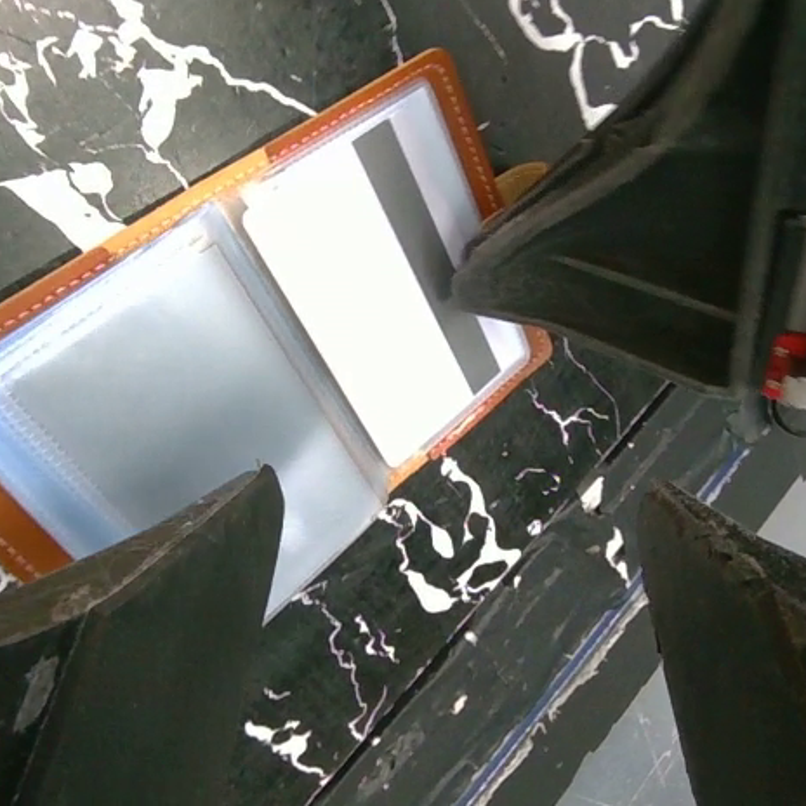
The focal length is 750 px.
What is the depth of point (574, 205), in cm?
16.9
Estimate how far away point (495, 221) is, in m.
0.201
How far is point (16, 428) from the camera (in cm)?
15.6
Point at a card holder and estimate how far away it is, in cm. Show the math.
Pixel: (240, 341)
Endpoints: (137, 221), (338, 551)
Apparent span = sqrt((338 - 137)^2 + (551 - 221)^2) = 386 px
True span: about 10.1 cm
Depth = focal length * true span / apparent span = 750 * 10.1 / 386 = 19.6 cm
